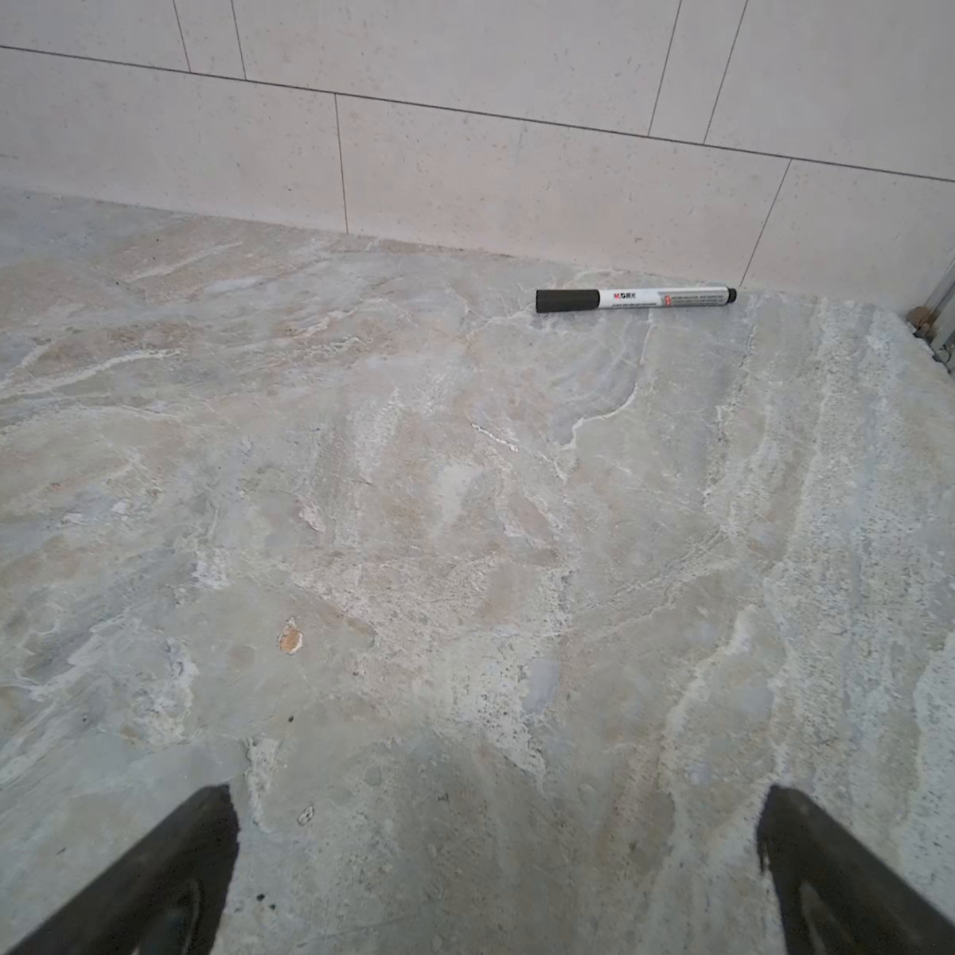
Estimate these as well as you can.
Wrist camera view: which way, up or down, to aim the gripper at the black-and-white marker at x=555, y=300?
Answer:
up
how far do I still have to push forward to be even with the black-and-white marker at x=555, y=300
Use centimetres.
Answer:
approximately 30.2 cm
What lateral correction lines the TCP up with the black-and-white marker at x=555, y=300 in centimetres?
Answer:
right by 3.9 cm
